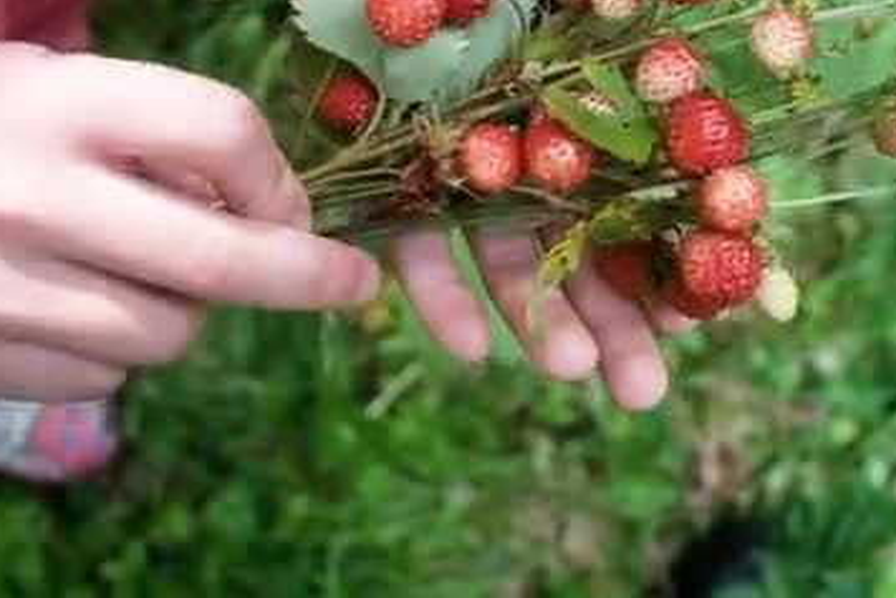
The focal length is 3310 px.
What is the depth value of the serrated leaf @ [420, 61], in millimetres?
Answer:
About 674 mm.
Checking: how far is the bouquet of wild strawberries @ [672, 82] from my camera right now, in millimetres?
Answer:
About 669 mm.
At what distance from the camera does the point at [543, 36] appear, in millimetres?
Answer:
About 691 mm.
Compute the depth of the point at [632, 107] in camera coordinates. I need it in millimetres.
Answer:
About 672 mm.
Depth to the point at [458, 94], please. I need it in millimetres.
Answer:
About 686 mm.
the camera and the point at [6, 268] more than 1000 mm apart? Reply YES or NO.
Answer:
NO.
